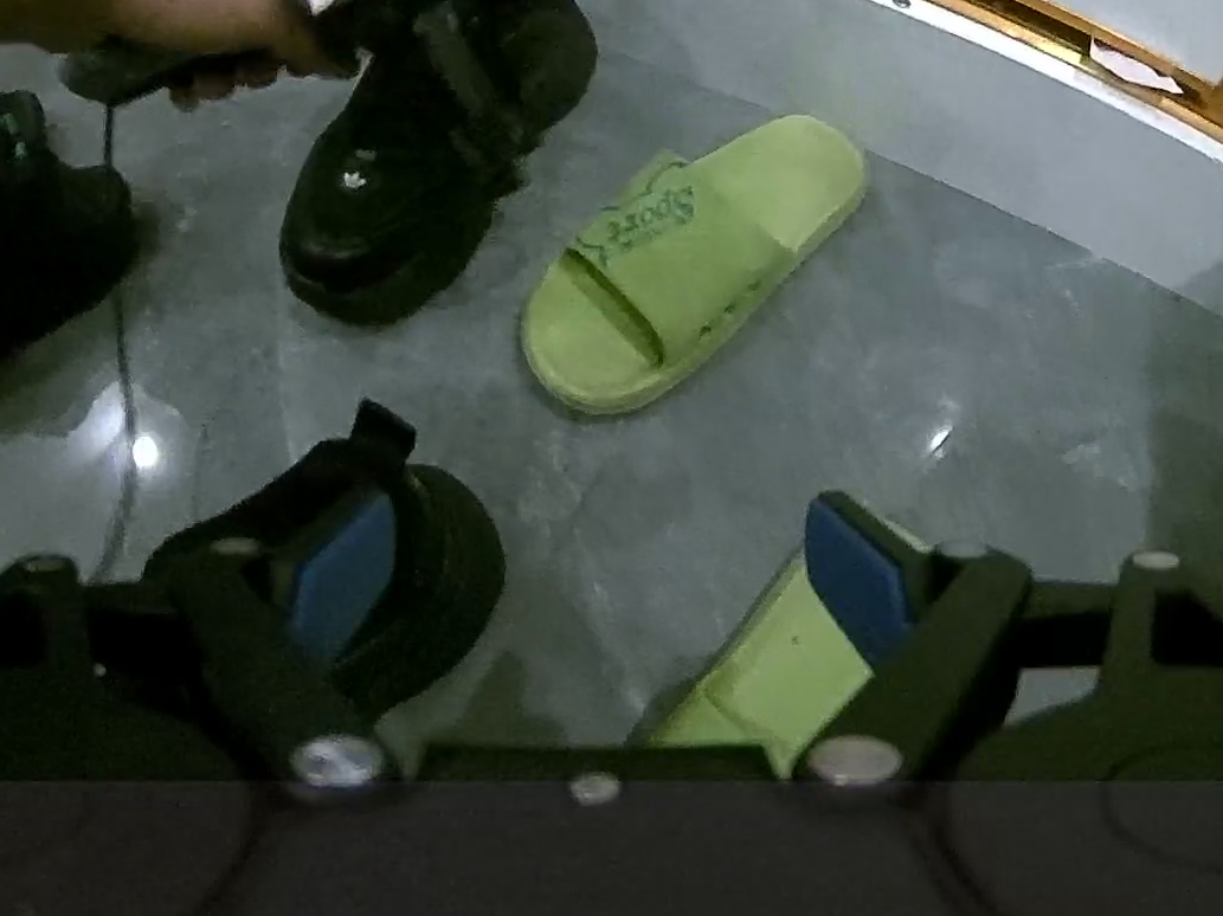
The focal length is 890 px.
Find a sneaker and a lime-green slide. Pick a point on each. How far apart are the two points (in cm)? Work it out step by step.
Sneaker: pixel (392, 202), depth ≈ 42.9 cm
Lime-green slide: pixel (701, 240), depth ≈ 44.1 cm
Difference across the image ≈ 15.4 cm
Depth difference = 44.1 - 42.9 = 1.2 cm
Straight-line distance = sqrt(difference across the image^2 + depth difference^2) = sqrt(15.4^2 + 1.2^2) = 15.4 cm
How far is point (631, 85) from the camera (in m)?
0.552
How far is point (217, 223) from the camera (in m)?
0.502
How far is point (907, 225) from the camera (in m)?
0.503
